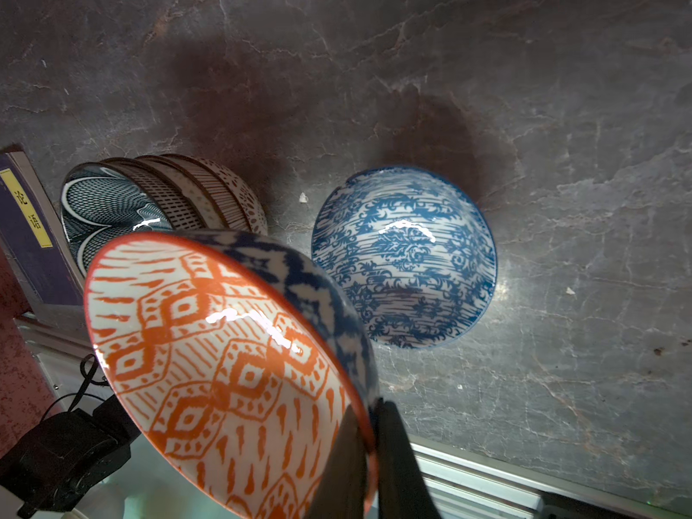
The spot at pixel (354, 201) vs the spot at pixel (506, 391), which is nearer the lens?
The spot at pixel (354, 201) is closer.
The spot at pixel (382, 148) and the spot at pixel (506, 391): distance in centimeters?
That's roughly 22.3 cm.
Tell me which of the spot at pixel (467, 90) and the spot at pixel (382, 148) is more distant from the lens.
The farther one is the spot at pixel (382, 148).
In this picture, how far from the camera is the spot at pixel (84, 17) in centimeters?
Estimated at 26.7 cm.
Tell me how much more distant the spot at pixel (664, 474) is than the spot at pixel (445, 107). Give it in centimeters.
Estimated 3.7 cm.
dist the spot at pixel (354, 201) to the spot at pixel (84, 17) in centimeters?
That's roughly 28.9 cm.
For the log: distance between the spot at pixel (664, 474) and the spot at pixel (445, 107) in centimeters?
Just about 33.4 cm.
